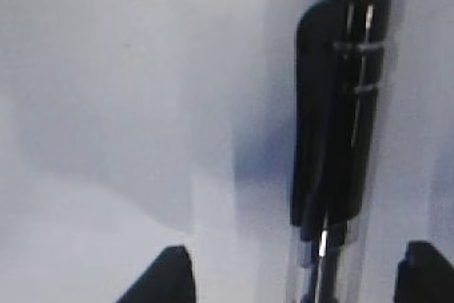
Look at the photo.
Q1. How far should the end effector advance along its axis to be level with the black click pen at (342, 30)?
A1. ~0.8 cm

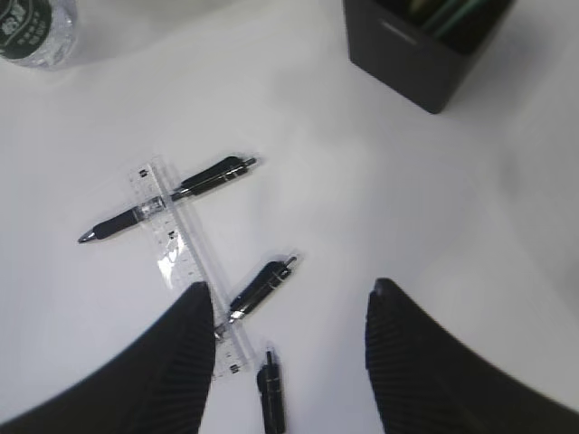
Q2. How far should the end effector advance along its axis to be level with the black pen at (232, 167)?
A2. ~19.6 cm

